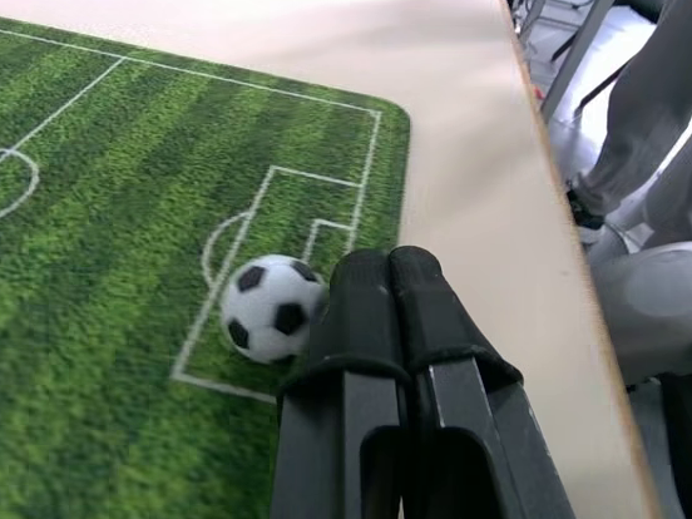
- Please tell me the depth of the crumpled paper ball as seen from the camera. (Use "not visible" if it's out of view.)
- not visible
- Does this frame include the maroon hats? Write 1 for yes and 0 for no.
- 0
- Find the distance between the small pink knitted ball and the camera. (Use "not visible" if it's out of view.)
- not visible
